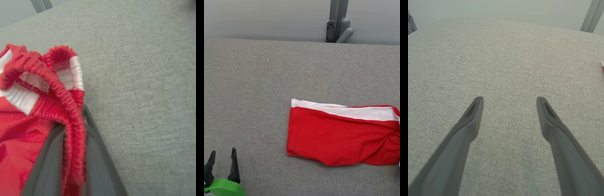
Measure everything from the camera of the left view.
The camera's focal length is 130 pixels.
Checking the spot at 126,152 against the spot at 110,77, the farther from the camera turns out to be the spot at 110,77.
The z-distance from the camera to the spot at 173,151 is 94 mm.
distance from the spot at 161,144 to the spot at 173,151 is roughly 7 mm
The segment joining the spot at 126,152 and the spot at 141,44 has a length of 104 mm.
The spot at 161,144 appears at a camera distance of 96 mm.
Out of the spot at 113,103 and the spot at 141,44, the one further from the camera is the spot at 141,44.
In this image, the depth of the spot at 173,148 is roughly 95 mm.
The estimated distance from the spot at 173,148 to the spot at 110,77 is 70 mm.
